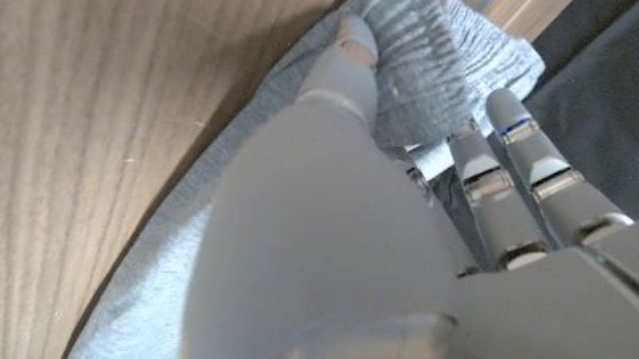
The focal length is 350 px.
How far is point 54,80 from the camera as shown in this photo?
0.098 m

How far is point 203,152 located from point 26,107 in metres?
0.065

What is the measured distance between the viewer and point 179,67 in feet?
0.388

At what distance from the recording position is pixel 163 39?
0.353 ft

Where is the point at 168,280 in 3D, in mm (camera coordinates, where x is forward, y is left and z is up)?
(187, 75, -47)

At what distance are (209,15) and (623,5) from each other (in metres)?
0.473

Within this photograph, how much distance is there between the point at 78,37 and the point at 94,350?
7.56 inches

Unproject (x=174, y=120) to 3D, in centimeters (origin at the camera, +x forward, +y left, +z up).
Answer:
(13.6, 5.1, 1.9)

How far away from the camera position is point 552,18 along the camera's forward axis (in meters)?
0.396

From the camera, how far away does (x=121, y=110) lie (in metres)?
0.118

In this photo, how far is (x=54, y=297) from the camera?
0.178m

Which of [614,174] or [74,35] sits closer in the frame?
[74,35]

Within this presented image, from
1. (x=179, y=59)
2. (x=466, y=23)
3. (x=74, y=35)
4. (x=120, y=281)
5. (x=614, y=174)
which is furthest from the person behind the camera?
(x=614, y=174)

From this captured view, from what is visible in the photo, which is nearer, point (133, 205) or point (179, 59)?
point (179, 59)

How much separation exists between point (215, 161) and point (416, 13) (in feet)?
0.317

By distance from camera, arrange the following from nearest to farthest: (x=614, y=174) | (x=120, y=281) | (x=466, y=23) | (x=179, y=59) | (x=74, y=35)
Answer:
1. (x=74, y=35)
2. (x=179, y=59)
3. (x=466, y=23)
4. (x=120, y=281)
5. (x=614, y=174)

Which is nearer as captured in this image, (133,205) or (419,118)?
(419,118)

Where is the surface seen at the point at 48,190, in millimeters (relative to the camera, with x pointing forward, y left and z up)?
(124, 86, -4)

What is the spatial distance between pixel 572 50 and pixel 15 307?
534 mm

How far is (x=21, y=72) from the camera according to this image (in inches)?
3.60

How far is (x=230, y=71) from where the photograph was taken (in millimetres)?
133

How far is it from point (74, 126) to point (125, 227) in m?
0.069

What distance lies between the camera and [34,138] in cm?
10.6
